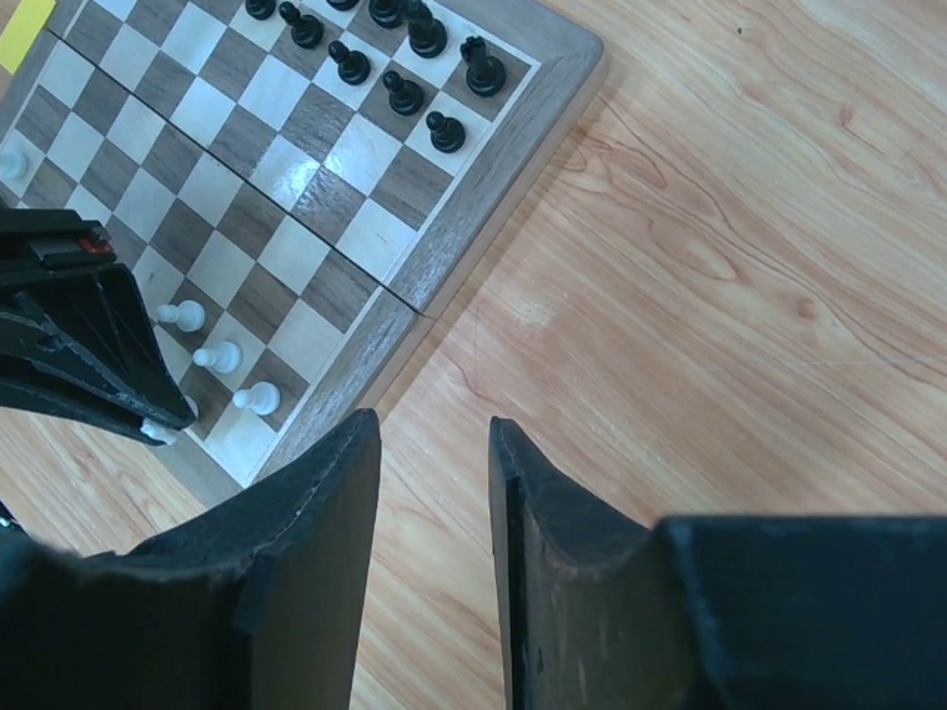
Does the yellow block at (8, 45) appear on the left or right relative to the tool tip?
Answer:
left
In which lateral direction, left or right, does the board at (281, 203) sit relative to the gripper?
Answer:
left
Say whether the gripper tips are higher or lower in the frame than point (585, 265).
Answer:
lower
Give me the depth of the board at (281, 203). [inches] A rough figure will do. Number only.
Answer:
12
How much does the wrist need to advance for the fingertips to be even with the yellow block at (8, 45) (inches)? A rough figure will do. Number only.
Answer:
12
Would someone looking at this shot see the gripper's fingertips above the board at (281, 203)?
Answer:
no
